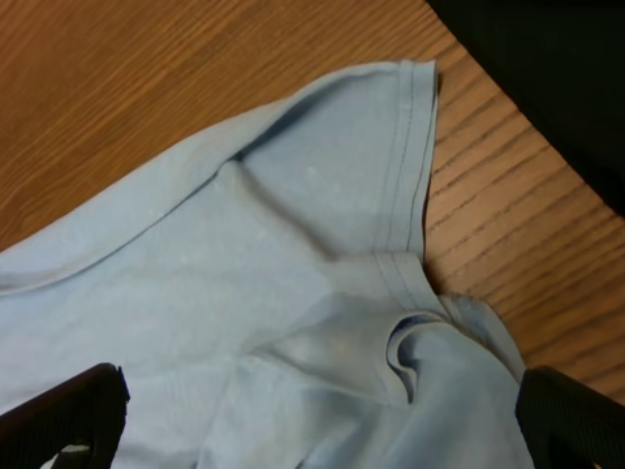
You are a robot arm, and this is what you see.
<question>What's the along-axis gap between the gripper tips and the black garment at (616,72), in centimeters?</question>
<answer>The black garment at (616,72): 10.3 centimetres.</answer>
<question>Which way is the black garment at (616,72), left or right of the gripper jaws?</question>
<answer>From what I can see, right.</answer>
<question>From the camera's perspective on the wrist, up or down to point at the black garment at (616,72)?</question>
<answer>Move up in the image.</answer>
